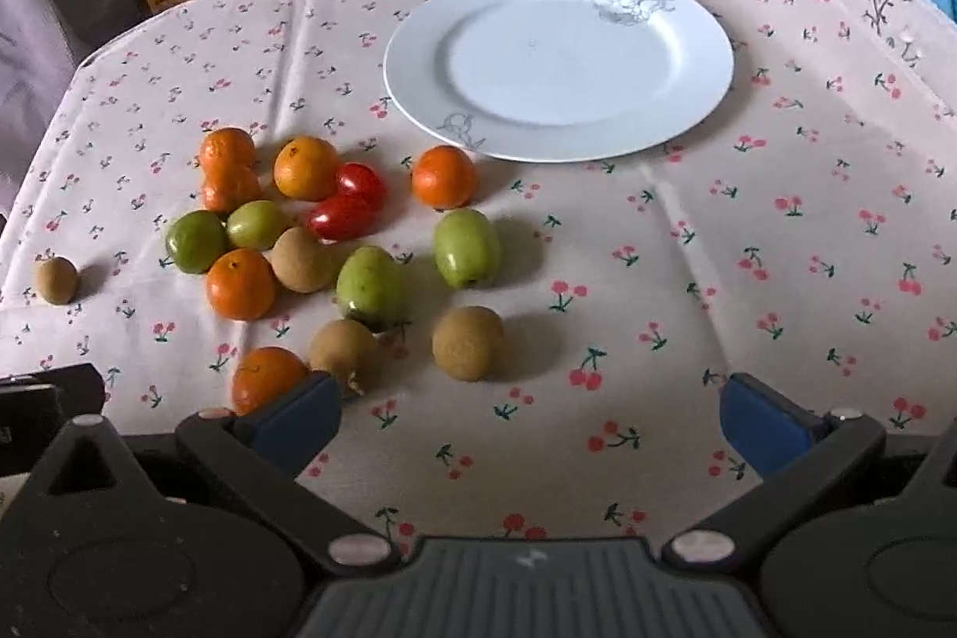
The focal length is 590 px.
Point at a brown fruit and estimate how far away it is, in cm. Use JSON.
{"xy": [468, 341], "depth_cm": 20.1}
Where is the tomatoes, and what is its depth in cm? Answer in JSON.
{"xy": [347, 204], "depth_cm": 25.7}
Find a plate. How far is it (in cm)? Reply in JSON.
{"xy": [558, 67], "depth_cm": 32.6}
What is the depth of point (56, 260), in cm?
24.2
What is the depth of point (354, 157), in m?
0.296
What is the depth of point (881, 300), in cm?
21.8
